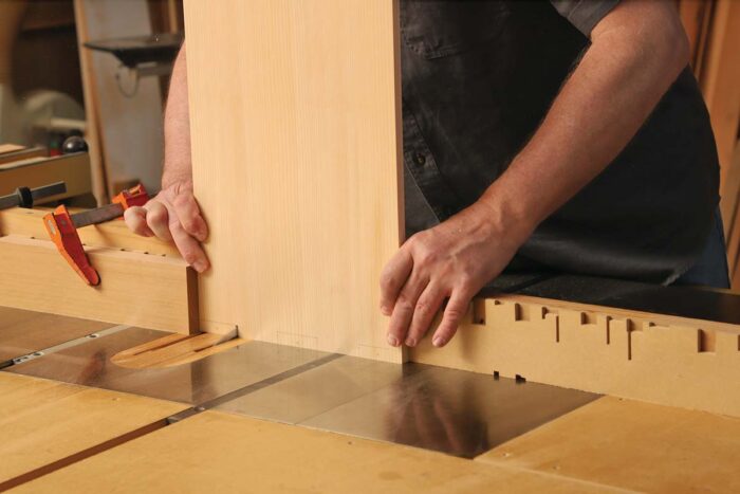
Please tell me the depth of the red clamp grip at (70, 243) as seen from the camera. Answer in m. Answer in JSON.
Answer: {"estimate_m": 1.81}
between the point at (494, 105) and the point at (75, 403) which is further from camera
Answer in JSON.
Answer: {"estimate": "point at (494, 105)"}
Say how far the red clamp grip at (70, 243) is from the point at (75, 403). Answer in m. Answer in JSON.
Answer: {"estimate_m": 0.27}
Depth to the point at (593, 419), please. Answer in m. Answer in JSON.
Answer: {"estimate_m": 1.51}
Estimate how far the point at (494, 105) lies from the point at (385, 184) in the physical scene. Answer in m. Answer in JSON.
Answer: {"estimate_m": 0.46}
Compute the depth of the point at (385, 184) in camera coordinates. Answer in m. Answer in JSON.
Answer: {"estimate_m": 1.64}
